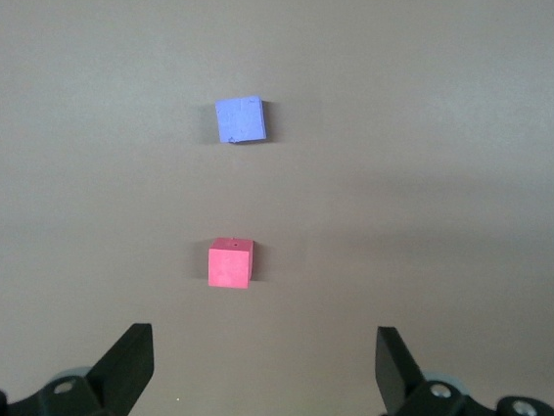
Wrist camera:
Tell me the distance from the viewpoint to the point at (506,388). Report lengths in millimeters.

649 mm

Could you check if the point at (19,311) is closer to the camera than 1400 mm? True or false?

true

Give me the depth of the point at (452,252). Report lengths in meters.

0.610 m

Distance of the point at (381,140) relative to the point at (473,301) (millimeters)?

314 mm

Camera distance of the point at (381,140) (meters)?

0.581 m

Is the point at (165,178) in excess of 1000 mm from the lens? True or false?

false

